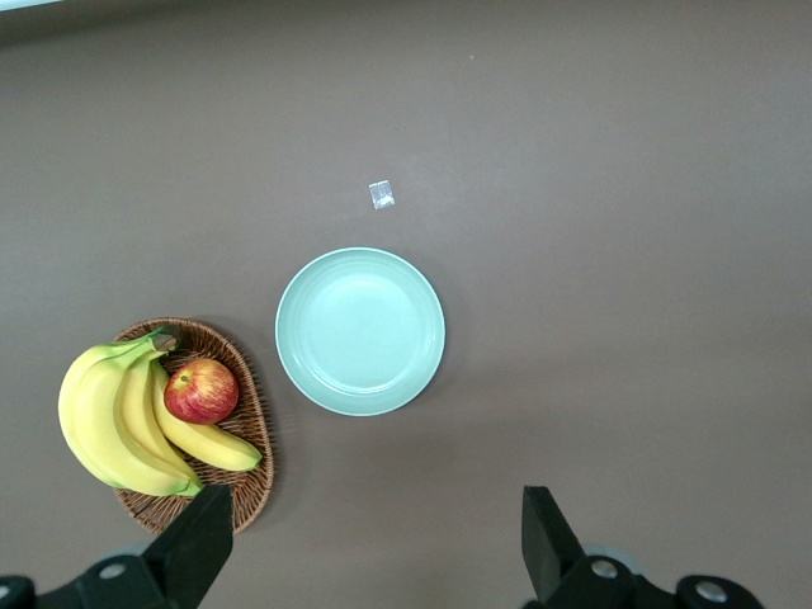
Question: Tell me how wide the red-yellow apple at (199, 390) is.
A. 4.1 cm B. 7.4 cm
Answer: B

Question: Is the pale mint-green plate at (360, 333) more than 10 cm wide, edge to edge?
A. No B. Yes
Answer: B

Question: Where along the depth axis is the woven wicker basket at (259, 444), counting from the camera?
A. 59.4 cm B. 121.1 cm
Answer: A

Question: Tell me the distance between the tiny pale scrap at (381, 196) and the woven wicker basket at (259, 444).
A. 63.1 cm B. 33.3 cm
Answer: B

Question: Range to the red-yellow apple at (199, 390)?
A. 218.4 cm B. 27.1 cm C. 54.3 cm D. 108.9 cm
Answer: C

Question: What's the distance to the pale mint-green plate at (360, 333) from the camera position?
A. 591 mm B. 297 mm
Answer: A

